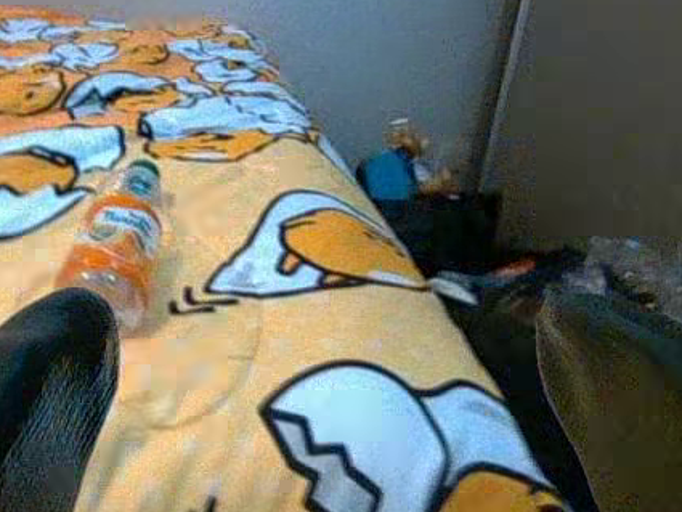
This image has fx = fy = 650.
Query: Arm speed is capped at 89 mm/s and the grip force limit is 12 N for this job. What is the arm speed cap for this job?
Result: The arm speed is capped at 89 mm/s.
Query: How distant is the yellow blanket at (135, 503) from point (292, 316), in millimeters?
Result: 144
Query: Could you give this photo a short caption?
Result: A drink bottle resting on a cartoon egg-print bed cover.
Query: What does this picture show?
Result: A plastic bottle with an orange label lies on a bed covered in a yellow-orange cartoon egg print, with dark gripper fingers at the edges of the view.
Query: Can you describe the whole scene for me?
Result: The view looks along a bed whose bright cover is printed with cartoon cracked eggshells and orange-yellow shapes, and a bottle is lying on it. To the right of the bed is a dim, cluttered area with dark items and something blue near a plain wall. Two dark gripper fingers show at the lower left and right.
